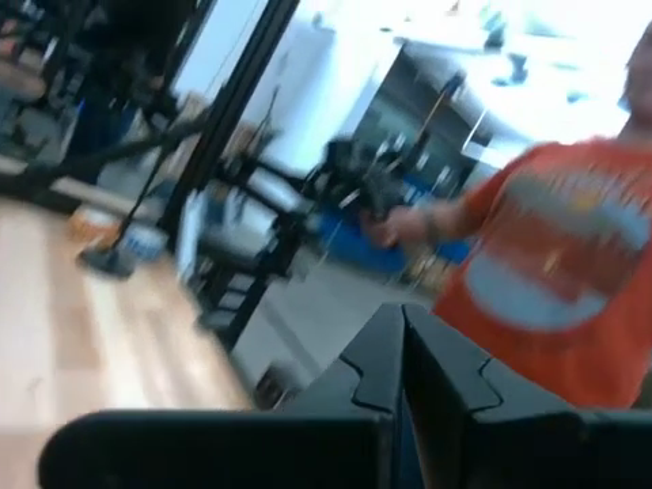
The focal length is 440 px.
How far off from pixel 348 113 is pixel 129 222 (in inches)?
152.78

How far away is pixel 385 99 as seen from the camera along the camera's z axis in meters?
4.397

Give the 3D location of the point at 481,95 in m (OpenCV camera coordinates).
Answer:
(1.605, -1.533, 4.426)

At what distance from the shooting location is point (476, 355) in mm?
74

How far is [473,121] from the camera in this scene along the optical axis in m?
4.516

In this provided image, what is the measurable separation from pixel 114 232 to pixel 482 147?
4440 millimetres

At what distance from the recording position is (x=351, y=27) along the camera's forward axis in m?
4.171

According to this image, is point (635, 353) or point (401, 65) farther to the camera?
point (401, 65)

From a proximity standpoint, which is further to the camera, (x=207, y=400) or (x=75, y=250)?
(x=75, y=250)

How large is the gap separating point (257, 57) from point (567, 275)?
0.585 metres

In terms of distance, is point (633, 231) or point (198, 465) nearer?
point (198, 465)

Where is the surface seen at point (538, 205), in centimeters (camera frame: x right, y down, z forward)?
(28.2, -5.1, 56.3)

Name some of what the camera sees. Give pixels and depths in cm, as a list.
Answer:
- orange shirt [577, 257]: 50.9 cm

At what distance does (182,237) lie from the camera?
0.819 meters

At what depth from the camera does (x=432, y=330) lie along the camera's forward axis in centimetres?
8.6

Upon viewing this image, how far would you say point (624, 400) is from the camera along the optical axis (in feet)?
1.542

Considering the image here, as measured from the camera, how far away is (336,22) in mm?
4159

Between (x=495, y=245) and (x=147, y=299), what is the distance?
49.2 centimetres
